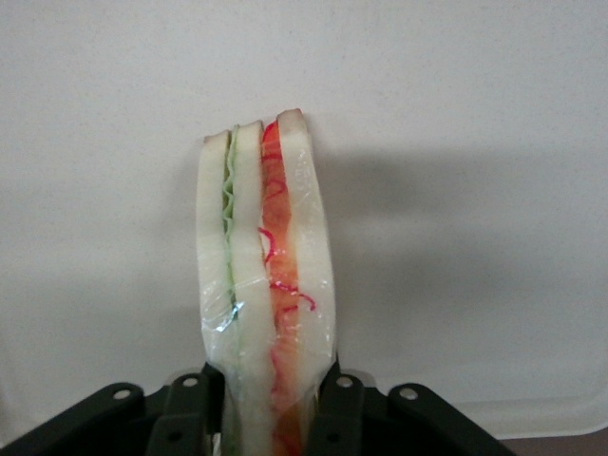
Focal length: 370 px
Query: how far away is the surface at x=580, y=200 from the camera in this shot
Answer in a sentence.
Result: The surface at x=580, y=200 sits about 18.5 cm away.
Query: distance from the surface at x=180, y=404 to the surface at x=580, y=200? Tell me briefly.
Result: Best guess: 20.3 cm.
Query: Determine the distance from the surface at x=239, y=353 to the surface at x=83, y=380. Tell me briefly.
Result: Roughly 15.3 cm in a straight line.
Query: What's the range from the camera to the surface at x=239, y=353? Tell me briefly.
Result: About 11.8 cm.
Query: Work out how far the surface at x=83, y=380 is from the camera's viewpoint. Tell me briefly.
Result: Approximately 21.4 cm.
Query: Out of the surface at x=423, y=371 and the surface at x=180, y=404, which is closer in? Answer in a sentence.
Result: The surface at x=180, y=404 is closer.
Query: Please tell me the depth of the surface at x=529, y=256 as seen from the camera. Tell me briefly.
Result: Somewhere near 19.4 cm.
